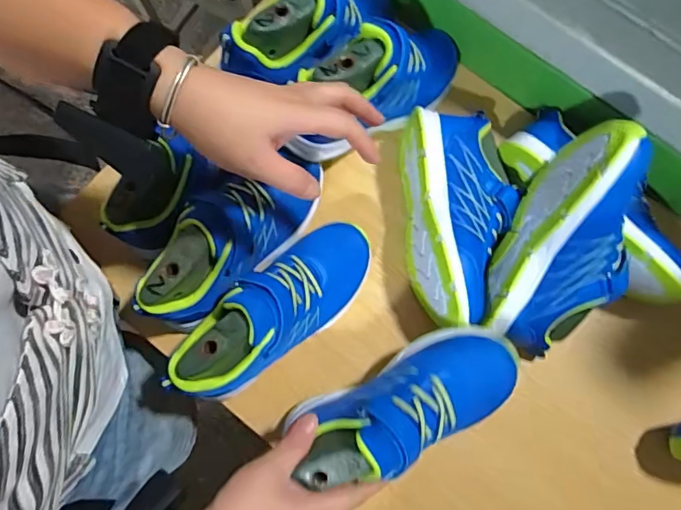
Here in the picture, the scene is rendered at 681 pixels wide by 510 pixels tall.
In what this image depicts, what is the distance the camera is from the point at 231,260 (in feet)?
1.501

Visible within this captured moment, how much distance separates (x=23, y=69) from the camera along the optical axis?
304 millimetres

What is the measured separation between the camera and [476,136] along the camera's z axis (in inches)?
19.76

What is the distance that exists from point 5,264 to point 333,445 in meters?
0.274

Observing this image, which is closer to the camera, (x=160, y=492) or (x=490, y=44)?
(x=160, y=492)

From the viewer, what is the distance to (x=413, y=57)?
19.42 inches

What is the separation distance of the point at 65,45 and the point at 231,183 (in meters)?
0.196

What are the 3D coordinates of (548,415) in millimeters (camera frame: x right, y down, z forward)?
(217, 169, 505)

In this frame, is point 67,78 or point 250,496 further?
point 250,496

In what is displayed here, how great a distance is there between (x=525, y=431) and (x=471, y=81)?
0.399m

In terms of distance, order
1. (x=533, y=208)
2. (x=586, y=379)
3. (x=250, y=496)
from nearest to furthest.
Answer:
1. (x=250, y=496)
2. (x=533, y=208)
3. (x=586, y=379)

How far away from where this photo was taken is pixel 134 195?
0.443 meters

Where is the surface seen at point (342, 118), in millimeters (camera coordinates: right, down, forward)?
(2, -99, 351)

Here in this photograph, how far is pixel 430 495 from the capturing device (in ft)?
1.597

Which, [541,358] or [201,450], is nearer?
[541,358]

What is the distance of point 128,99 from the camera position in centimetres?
31.3

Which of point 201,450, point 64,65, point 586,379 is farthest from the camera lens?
point 201,450

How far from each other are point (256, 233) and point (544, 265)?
0.881 ft

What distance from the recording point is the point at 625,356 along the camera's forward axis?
0.512 metres

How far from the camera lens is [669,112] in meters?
0.440

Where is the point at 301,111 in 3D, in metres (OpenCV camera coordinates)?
(-0.027, -0.100, 0.336)

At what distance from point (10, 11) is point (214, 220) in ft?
0.680

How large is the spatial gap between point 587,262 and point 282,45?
1.121 feet
